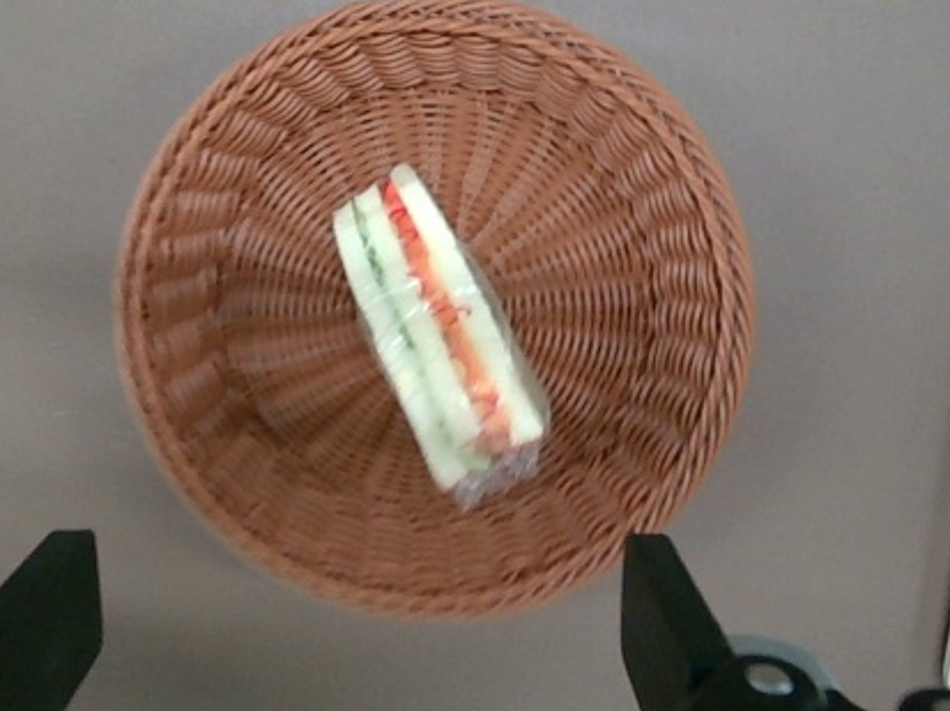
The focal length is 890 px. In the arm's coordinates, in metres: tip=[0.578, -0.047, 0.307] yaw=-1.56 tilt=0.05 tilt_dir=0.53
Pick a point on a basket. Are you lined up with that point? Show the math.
Basket: at (212, 387)
Where the gripper would land: (415, 326)
Gap right in the picture ≈ -0.106 m
Gap up in the picture ≈ -0.045 m
Picture right, in the arm's axes = (cos(yaw), sin(yaw)) = (cos(-1.56), sin(-1.56)) = (0.011, -1.000)
Picture up, in the arm's axes = (-sin(yaw), cos(yaw)) = (1.000, 0.011)
Move = gap right * picture right + gap up * picture up = -0.106 * (0.011, -1.000) + (-0.045) * (1.000, 0.011) = (-0.046, 0.106) m
New position = tip + move = (0.578, -0.047) + (-0.046, 0.106) = (0.532, 0.059) m
Distance to move = sqrt((-0.046)^2 + 0.106^2) = 0.116 m
Lined up (within 0.02 m)? 0.116 >= 0.02, so no
